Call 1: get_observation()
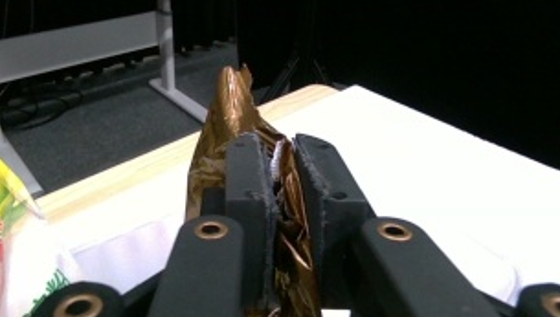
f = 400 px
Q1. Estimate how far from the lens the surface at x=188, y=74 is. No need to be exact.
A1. 2.1 m.

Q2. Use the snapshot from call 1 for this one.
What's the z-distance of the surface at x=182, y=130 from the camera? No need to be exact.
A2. 1.6 m.

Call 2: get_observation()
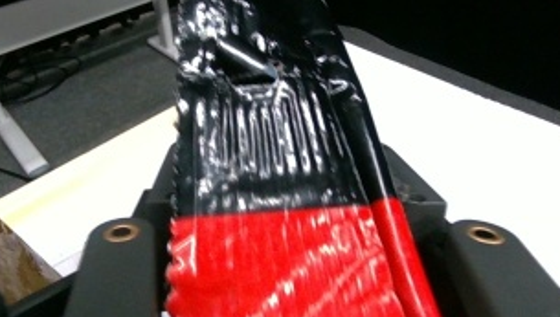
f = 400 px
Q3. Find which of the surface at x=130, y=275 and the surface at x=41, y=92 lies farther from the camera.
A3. The surface at x=41, y=92.

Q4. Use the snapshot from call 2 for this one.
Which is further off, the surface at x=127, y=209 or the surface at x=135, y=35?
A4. The surface at x=135, y=35.

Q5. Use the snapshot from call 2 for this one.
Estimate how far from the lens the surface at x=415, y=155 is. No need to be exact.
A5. 0.3 m.

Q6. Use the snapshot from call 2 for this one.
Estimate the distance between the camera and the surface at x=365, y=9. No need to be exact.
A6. 1.4 m.

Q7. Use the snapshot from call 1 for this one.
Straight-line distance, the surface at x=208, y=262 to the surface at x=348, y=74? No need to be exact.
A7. 1.5 m.

